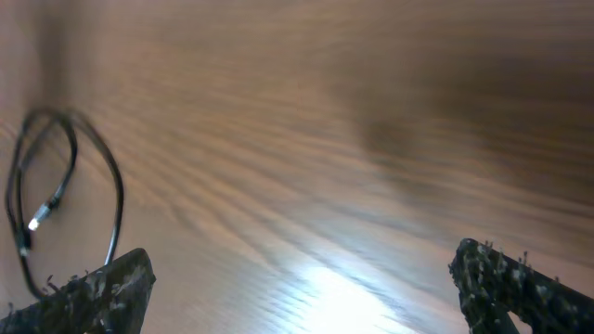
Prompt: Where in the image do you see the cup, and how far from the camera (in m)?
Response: No cup in this image

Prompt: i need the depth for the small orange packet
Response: Not in the image

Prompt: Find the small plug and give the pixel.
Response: (42, 218)

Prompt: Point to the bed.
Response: Not in view

